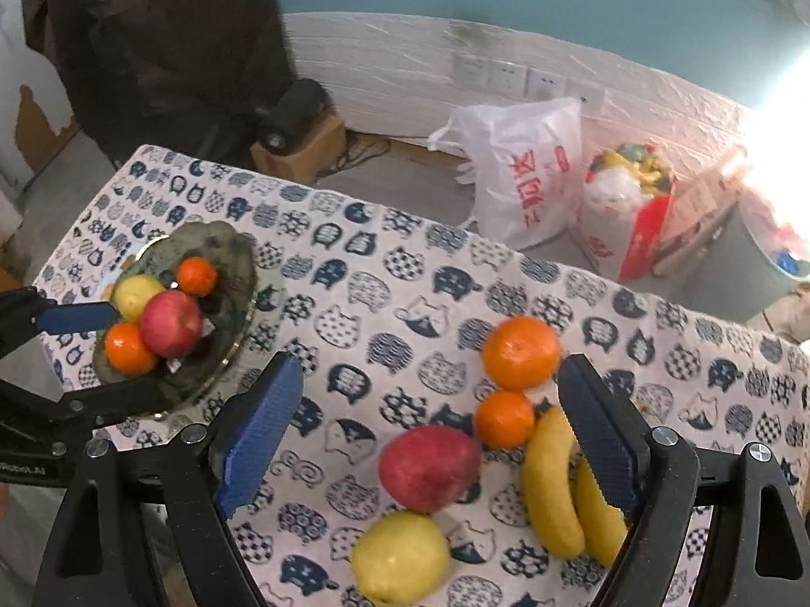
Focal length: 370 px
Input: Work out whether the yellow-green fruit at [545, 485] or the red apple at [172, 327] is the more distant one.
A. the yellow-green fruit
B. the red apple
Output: B
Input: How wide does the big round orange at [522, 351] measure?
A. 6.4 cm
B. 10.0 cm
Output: A
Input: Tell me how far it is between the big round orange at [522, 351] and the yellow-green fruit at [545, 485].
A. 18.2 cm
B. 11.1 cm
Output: B
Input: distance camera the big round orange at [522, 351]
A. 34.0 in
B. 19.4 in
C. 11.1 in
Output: C
